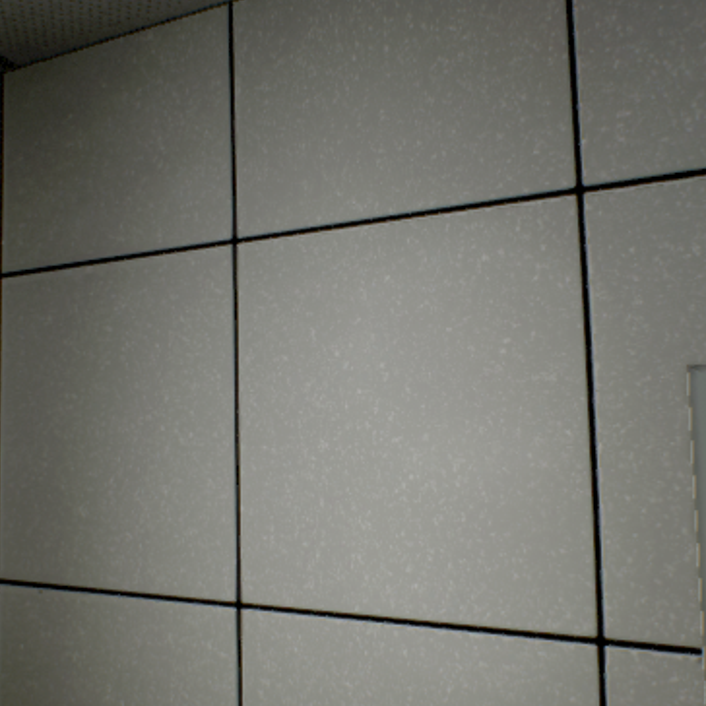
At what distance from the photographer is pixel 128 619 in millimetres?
1794

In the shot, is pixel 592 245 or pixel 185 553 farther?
pixel 185 553

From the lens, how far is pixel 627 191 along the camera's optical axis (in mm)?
1381

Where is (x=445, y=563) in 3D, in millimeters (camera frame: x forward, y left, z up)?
(1456, -221, -506)

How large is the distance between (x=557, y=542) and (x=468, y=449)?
0.29m

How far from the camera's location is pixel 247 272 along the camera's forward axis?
68.6 inches

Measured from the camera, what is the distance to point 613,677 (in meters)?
1.29

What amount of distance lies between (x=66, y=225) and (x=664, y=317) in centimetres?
176

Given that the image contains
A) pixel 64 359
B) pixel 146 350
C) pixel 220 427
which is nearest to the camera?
pixel 220 427

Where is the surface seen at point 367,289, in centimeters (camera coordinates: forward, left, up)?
(160, -4, 16)

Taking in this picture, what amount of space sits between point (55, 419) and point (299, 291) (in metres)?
0.93

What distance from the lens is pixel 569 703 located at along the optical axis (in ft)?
4.34

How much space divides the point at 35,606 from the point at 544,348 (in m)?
1.72

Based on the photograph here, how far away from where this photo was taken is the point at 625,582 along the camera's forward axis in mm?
1305

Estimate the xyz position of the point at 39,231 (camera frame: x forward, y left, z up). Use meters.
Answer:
(2.06, 1.02, 0.39)

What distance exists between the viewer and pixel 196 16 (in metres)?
1.89

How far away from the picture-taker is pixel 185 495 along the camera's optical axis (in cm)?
176

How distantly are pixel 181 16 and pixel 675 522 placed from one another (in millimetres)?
1906

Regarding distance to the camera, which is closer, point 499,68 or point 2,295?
point 499,68

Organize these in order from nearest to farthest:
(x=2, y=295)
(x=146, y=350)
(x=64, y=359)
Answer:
(x=146, y=350)
(x=64, y=359)
(x=2, y=295)

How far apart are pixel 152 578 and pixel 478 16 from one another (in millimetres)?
1736

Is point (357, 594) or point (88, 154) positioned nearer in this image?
point (357, 594)

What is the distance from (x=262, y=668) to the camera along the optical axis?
1.62 meters
